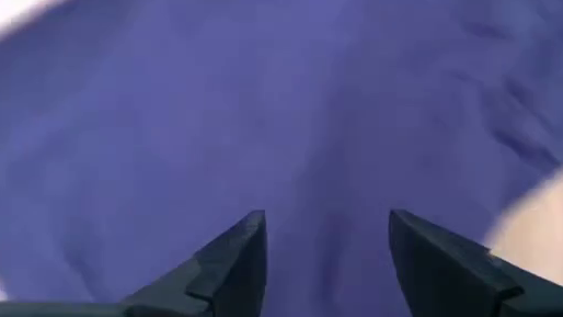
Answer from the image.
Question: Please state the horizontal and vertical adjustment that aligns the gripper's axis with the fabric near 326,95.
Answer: right: 0.5 cm, then up: 3.0 cm

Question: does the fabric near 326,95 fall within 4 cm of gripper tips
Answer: no

